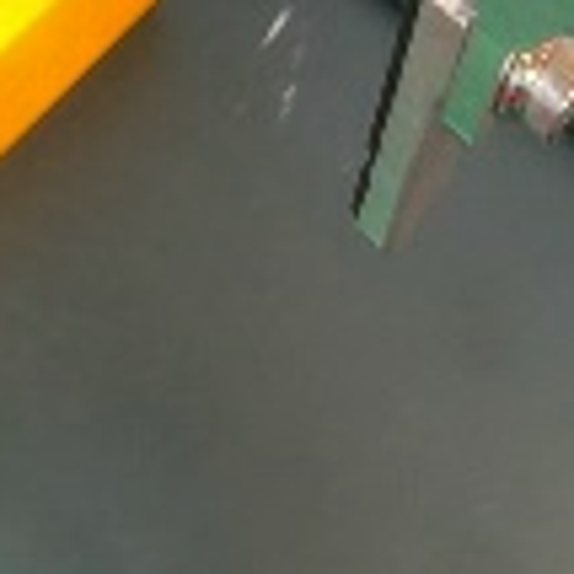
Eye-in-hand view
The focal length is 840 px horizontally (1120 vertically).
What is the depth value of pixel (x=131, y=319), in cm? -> 27.3 cm
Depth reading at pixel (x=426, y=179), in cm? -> 14.0 cm
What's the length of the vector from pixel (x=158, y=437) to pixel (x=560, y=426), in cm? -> 12.4 cm
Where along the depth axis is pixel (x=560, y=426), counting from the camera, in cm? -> 27.8 cm
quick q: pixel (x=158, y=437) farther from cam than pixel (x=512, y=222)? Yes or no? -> No
